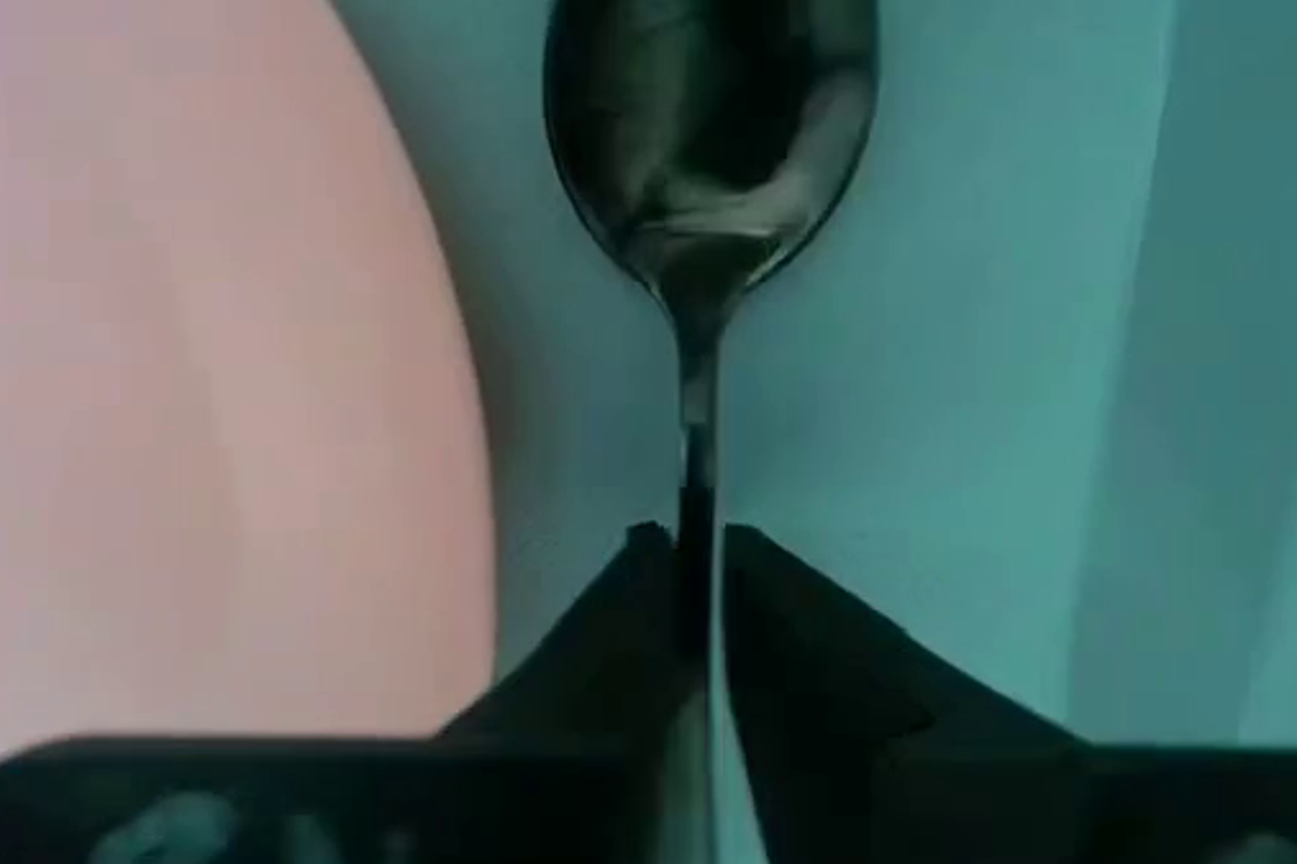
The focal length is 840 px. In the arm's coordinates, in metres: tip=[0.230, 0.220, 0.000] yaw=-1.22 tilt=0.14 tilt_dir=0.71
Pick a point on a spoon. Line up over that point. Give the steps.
Spoon: pixel (711, 60)
Where the gripper would land: (697, 539)
Gap right in the picture ~ 0.000 m
Gap up in the picture ~ 0.060 m
Picture right, in the arm's axes = (cos(yaw), sin(yaw)) = (cos(-1.22), sin(-1.22)) = (0.344, -0.939)
Picture up, in the arm's axes = (-sin(yaw), cos(yaw)) = (0.939, 0.344)
Move = gap right * picture right + gap up * picture up = 0.000 * (0.344, -0.939) + 0.060 * (0.939, 0.344) = (0.056, 0.021) m
Goal = tip + move = (0.230, 0.220) + (0.056, 0.021) = (0.286, 0.241) m
Length of the move = sqrt(0.056**2 + 0.021**2) = 0.060 m
Already lined up (within 0.02 m)? 0.060 >= 0.02, so no
